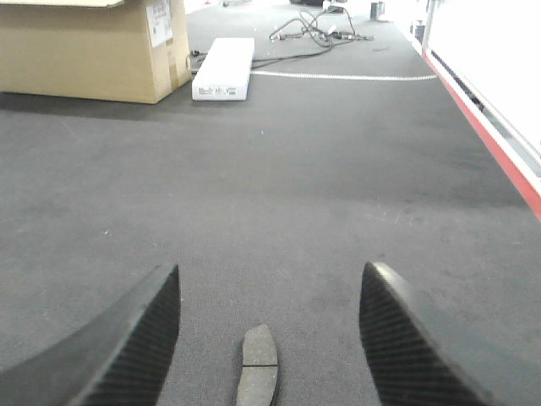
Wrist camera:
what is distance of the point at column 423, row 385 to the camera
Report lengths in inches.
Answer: about 3.1 in
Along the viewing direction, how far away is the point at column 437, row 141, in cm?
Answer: about 85.4 cm
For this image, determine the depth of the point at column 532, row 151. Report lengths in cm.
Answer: about 73.7 cm
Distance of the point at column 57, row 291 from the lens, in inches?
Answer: about 19.1 in
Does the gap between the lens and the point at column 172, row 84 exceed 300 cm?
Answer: no
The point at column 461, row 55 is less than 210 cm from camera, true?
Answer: yes
